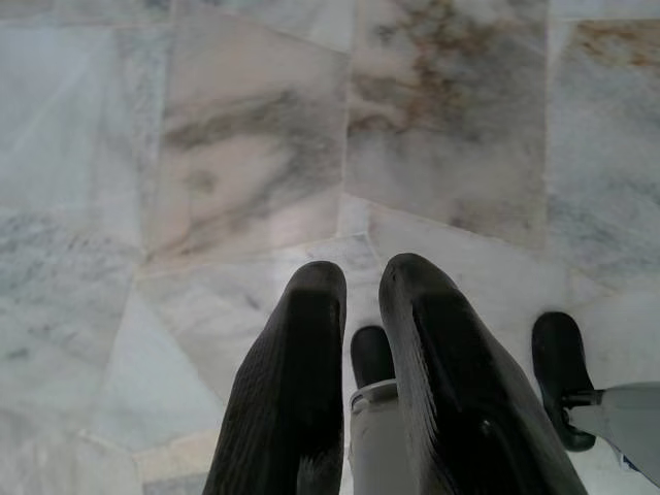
**Question:** Give me the direct distance from pixel (226, 192) to pixel (419, 171). [cm] Answer in a sentence.
**Answer:** Taking depth into account, pixel (226, 192) and pixel (419, 171) are 31.8 centimetres apart.

**Question:** Check if pixel (226, 192) is closer to camera than pixel (606, 394). True or false?
**Answer:** false

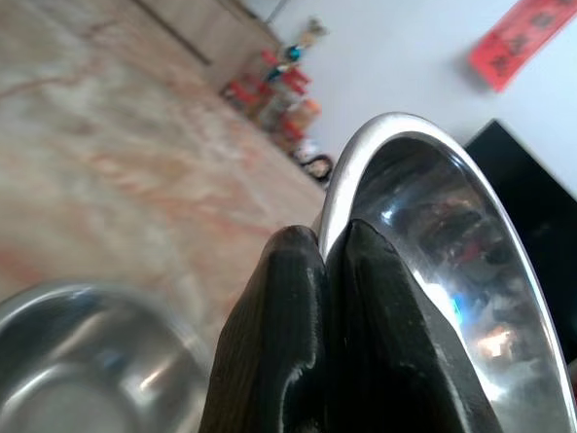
**Question:** Give me the direct distance from pixel (10, 360) to pixel (100, 323). [cm] Answer in a sentence.
**Answer:** Taking depth into account, pixel (10, 360) and pixel (100, 323) are 4.3 centimetres apart.

**Question:** Check if pixel (53, 408) is closer to camera than pixel (65, 190). True or false?
**Answer:** true

